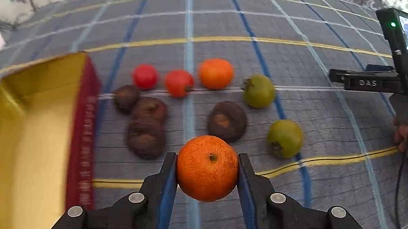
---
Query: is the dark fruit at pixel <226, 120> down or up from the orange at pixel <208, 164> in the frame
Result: up
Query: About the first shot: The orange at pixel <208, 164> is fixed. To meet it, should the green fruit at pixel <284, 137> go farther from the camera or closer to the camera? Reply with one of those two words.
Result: closer
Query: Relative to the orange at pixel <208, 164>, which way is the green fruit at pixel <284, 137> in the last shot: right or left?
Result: right
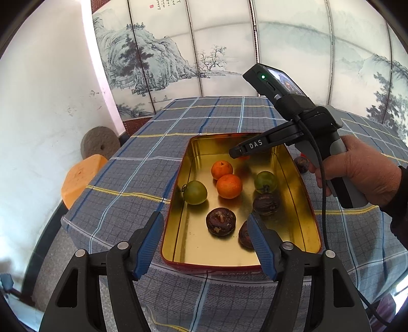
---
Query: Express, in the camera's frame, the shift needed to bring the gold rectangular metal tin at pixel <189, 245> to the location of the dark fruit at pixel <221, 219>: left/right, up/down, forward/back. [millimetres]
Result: 43 right; 40 up; 4 back
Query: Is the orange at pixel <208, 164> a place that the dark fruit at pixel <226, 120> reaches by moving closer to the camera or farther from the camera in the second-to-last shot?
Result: closer
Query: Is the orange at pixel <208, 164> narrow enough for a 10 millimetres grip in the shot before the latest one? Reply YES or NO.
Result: NO.
